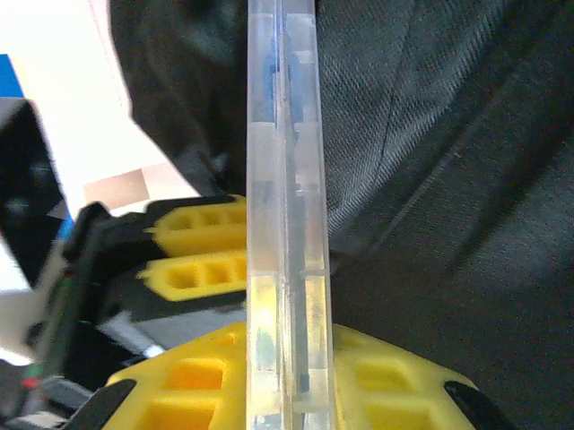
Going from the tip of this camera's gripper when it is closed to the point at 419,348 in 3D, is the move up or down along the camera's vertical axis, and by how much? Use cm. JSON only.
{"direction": "down", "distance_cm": 4.6}

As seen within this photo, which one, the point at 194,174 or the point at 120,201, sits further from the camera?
the point at 120,201

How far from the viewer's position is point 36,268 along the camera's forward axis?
0.366 ft

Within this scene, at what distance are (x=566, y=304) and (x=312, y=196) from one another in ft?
0.43

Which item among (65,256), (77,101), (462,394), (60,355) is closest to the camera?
(462,394)

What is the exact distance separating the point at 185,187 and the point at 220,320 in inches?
15.63

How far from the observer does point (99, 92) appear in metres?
0.61

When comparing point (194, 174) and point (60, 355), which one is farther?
point (194, 174)

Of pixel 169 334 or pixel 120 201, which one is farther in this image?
pixel 120 201

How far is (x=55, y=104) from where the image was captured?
0.57 m

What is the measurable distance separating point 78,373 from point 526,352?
0.18 m

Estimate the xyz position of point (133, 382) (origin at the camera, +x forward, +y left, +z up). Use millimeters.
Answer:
(63, 27, -30)

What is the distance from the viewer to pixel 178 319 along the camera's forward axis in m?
0.11

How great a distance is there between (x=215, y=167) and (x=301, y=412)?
183 mm

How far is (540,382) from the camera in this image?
162 millimetres

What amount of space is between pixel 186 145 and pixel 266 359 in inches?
7.43

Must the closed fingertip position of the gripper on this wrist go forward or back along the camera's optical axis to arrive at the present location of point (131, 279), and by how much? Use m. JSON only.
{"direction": "forward", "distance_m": 0.027}

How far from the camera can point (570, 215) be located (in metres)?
0.13

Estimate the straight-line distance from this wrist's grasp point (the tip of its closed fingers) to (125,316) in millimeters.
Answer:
53

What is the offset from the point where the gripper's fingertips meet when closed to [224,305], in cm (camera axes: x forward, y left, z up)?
(1.7, 2.0, 0.5)

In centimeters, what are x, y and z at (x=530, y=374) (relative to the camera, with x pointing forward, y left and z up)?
(16.5, -11.6, -7.6)

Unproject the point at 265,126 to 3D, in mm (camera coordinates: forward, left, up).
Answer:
(85, 5, 21)

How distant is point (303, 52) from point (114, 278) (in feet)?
0.33

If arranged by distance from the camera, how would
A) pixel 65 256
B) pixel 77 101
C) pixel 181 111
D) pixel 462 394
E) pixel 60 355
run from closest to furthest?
pixel 462 394 → pixel 60 355 → pixel 65 256 → pixel 181 111 → pixel 77 101

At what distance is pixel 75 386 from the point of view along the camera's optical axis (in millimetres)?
101

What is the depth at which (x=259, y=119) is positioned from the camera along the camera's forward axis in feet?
0.28

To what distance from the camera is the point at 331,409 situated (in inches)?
2.63
